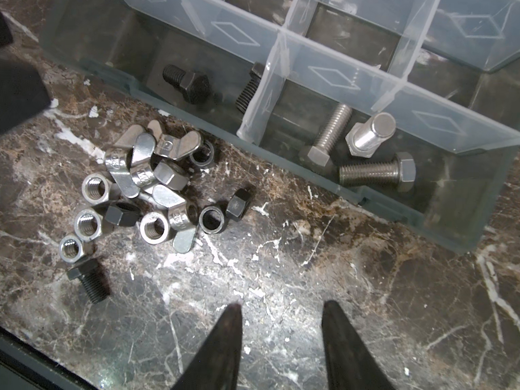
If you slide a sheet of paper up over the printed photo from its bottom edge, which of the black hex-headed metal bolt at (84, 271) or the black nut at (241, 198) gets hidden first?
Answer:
the black hex-headed metal bolt
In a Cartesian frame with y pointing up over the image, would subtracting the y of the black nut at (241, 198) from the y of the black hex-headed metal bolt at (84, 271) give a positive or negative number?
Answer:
negative
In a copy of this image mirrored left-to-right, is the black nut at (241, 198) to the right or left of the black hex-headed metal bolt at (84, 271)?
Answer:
left
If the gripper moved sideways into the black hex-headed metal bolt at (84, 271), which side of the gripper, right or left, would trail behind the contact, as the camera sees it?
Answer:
right
